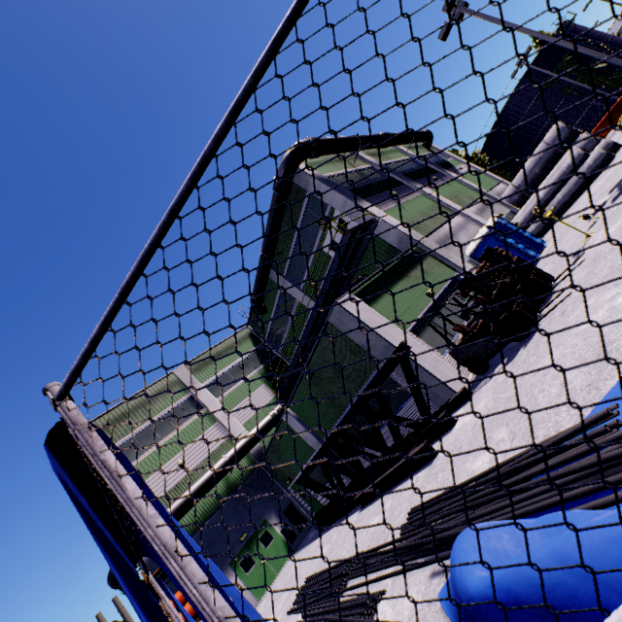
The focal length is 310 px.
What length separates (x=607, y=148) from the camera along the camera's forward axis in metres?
16.7

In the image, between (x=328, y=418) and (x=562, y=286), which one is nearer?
(x=562, y=286)

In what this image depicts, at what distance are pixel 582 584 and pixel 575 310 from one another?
6.33 metres

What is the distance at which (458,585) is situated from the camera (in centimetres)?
295

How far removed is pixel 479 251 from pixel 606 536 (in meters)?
16.0

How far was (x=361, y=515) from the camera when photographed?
35.1 ft

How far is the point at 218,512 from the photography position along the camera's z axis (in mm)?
19312

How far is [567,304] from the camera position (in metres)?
7.37

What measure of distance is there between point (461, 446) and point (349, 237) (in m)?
10.7

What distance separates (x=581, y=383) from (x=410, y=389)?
5.88 meters

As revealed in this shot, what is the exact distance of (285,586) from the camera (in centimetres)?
1387

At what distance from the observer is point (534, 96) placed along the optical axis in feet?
138

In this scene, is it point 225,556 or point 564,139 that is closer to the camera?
point 225,556

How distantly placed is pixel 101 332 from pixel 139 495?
1.97 ft

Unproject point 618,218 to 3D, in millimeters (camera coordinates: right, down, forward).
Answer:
(8407, -2537, 8500)

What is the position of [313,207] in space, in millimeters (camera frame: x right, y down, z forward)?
(157, -6672, 20047)

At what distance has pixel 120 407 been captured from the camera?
2198cm

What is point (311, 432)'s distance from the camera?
15.9m

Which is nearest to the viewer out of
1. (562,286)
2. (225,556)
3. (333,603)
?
(333,603)

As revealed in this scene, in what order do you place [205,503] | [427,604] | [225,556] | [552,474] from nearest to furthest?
[552,474]
[427,604]
[225,556]
[205,503]

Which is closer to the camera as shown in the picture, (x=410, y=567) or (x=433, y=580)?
(x=433, y=580)

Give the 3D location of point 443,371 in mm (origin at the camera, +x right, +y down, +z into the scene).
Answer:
(4309, 1973, 10102)

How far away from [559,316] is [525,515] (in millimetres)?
5544
